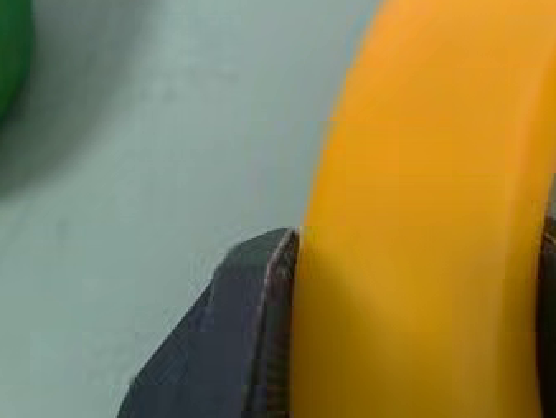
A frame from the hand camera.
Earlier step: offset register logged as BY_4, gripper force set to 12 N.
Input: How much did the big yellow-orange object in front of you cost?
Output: I can't tell what it cost from this photo.
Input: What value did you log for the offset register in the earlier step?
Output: The offset register was logged as BY_4.
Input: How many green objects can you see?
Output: There is one green object, partly in view.
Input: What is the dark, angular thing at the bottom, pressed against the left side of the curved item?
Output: Gripper
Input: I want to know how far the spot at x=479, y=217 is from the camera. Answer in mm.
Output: 78 mm
